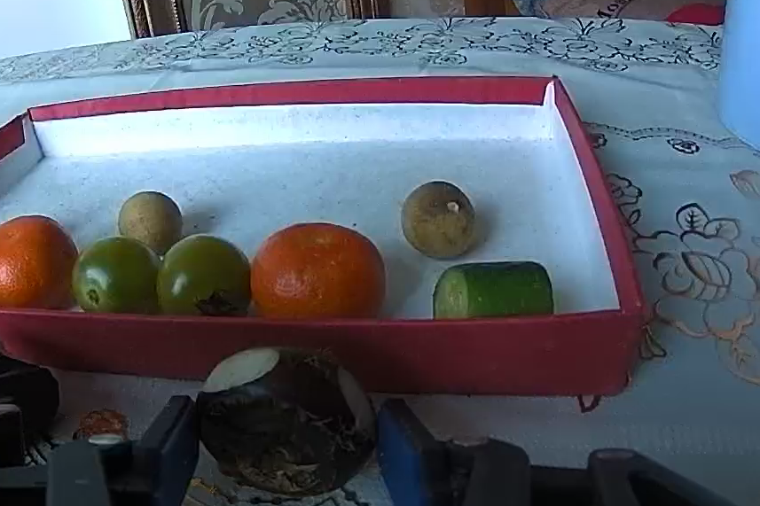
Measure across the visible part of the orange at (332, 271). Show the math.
Actual span ≈ 4.4 cm
Endpoints: (251, 271), (384, 271)
Span in pixels = 384 − 251 = 133 px
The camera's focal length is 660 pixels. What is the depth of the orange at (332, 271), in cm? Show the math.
Distance from the camera = focal length × actual span / span in pixels = 660 × 4.4 / 133 = 21.8 cm
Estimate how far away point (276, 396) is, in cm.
13.3
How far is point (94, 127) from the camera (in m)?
0.39
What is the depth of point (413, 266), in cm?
25.2
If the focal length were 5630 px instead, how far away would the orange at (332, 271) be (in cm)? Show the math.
Distance from the camera = focal length × actual span / span in pixels = 5630 × 4.4 / 133 = 186.3 cm
